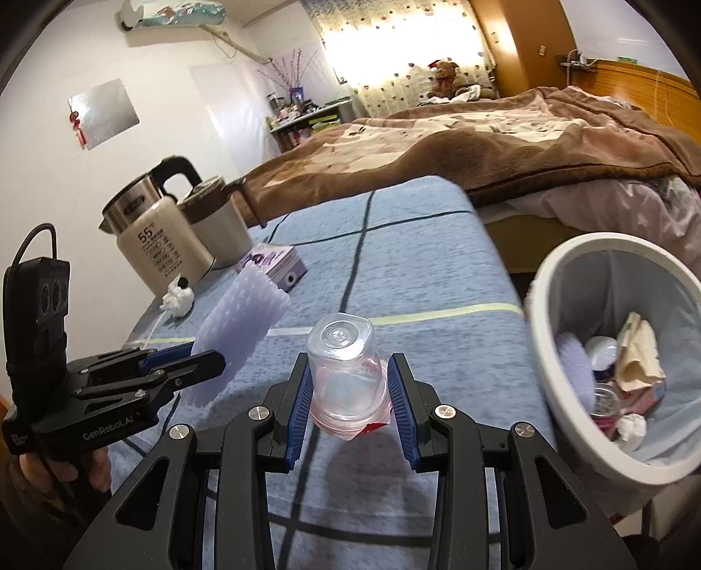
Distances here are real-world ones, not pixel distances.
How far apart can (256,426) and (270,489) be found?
10.8cm

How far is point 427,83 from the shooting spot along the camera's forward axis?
6.055ft

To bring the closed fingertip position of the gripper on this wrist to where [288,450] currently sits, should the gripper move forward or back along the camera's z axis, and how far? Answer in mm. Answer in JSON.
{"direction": "back", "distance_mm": 61}

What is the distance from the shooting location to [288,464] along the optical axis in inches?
2.55

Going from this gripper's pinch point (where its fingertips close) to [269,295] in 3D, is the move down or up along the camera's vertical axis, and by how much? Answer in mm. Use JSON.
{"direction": "up", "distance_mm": 36}

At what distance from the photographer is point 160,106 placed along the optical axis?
1.040 m

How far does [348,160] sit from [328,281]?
702 millimetres

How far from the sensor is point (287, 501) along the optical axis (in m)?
0.125

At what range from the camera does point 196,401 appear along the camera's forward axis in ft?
0.539

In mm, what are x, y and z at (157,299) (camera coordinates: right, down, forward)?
(-386, 8, 447)

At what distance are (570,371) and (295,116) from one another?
268.8 centimetres

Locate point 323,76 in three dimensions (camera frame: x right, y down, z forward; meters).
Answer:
(-0.242, -2.140, 1.993)

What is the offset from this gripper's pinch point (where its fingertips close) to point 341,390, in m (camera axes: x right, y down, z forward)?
(-0.005, 0.009, -0.005)

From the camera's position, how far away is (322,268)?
0.972 ft

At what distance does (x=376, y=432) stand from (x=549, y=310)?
0.152 metres

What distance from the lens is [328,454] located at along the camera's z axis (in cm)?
14.5

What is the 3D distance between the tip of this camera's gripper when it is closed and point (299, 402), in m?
0.046

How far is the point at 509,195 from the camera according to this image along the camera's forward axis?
0.433 m

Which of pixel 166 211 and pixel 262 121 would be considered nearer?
pixel 166 211

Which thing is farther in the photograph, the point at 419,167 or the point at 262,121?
the point at 262,121

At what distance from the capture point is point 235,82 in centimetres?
162.8

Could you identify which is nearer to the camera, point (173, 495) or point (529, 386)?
point (173, 495)

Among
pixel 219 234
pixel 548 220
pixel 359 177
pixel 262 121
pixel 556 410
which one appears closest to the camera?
pixel 556 410

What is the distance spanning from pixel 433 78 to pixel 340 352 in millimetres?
2738

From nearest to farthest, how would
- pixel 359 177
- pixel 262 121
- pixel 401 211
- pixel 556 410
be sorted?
pixel 556 410
pixel 401 211
pixel 359 177
pixel 262 121

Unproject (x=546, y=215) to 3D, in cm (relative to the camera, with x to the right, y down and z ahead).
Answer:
(39.8, -16.1, 41.8)

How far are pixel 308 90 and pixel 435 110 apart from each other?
4.992ft
